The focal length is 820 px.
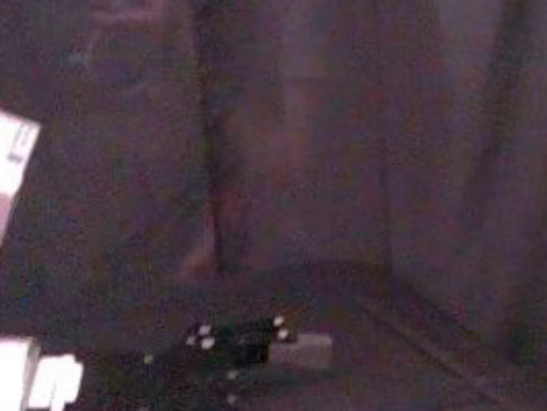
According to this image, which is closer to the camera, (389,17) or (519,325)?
(389,17)

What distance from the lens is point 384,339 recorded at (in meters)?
0.738

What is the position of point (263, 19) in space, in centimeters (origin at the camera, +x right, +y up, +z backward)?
(-0.8, 18.6, -84.0)

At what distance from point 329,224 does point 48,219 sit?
0.300 metres

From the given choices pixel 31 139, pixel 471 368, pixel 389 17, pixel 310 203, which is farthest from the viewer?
pixel 310 203

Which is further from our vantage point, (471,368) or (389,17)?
(389,17)

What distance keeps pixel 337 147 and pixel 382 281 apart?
0.155 m

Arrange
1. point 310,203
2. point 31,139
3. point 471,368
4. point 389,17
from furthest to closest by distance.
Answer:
1. point 310,203
2. point 389,17
3. point 471,368
4. point 31,139

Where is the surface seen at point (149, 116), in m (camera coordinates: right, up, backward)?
(-0.124, 0.089, -0.852)

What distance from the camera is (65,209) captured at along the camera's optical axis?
33.95 inches

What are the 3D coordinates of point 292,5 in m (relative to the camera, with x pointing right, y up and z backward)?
(0.021, 0.201, -0.839)

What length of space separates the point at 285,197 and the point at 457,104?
0.696 feet

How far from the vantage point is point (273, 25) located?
0.844 metres

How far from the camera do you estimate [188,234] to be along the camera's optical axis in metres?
0.899

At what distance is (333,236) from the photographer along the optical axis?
3.045ft

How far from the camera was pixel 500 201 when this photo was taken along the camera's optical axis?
2.958 feet

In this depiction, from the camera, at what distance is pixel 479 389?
63.9cm

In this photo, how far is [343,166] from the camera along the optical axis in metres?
0.901

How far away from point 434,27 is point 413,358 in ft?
1.171

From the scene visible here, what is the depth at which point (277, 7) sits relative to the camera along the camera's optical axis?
838 millimetres

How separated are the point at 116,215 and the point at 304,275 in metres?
0.211

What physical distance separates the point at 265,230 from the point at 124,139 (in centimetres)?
18.1
